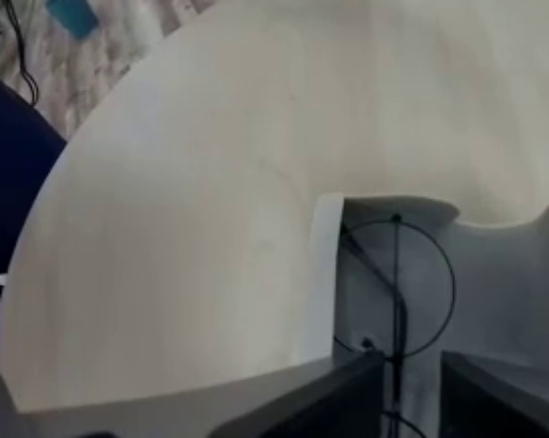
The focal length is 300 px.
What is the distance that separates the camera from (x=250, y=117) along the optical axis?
17.2 centimetres

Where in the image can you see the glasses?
(391, 286)

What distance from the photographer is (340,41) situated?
0.573 ft

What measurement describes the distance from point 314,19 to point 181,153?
123mm

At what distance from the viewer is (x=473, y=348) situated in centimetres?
10.2

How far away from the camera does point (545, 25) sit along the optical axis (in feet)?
0.455

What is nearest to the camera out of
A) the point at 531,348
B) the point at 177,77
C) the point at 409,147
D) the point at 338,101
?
the point at 531,348

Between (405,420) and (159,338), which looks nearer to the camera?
(405,420)

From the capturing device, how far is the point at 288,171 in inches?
6.05

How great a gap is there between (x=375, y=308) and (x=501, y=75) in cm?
15.9

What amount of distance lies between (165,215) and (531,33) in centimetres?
26.6

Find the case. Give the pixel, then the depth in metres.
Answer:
[515,294], 0.102 metres

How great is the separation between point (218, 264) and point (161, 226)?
0.128 feet

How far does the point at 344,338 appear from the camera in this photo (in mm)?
122

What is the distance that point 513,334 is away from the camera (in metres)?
0.097

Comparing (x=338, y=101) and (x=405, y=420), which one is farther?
(x=338, y=101)

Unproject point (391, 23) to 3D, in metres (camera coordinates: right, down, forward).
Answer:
(0.067, -0.133, 0.171)

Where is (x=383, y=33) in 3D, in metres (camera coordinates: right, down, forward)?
(0.061, -0.122, 0.169)

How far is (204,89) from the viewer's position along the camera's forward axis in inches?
7.44
